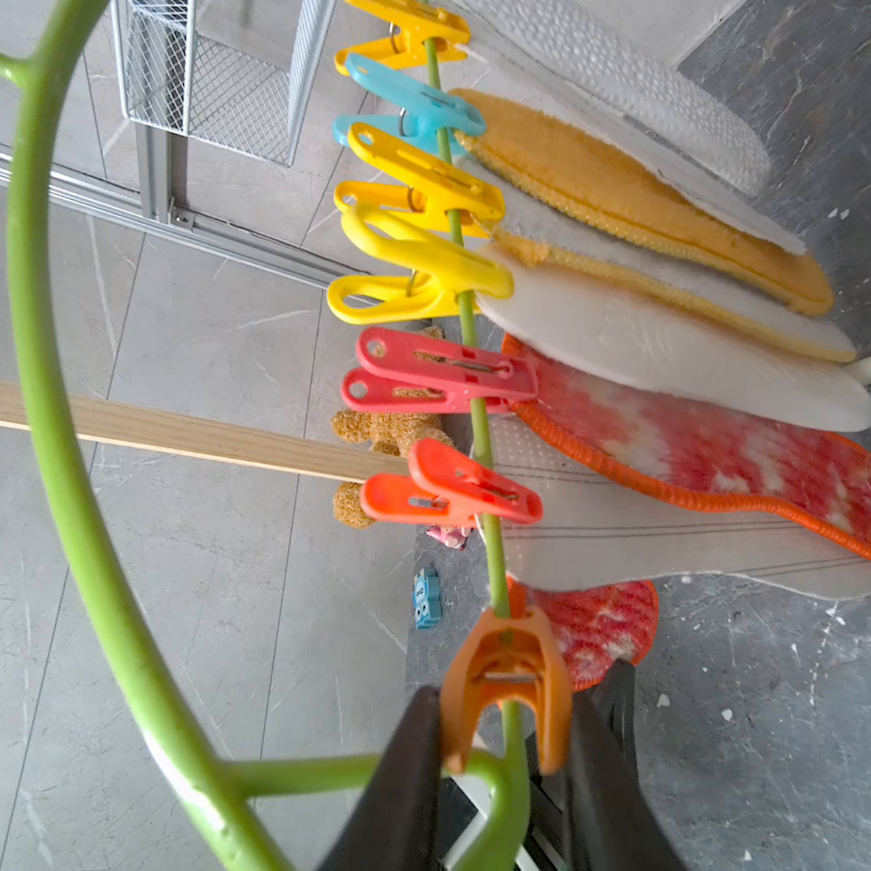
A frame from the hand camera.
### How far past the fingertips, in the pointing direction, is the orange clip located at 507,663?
0.8 cm

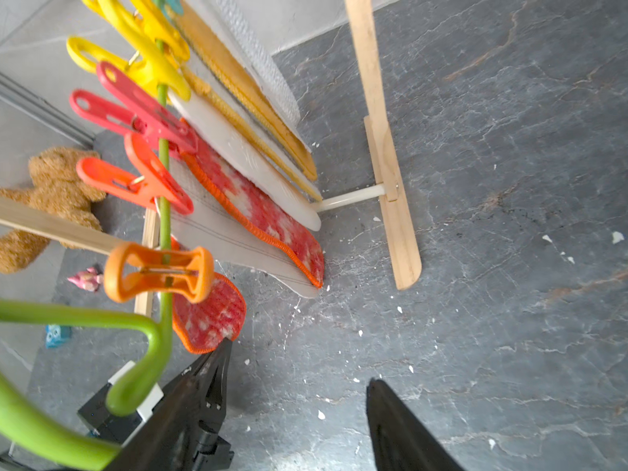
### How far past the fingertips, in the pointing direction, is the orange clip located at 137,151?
6.2 cm

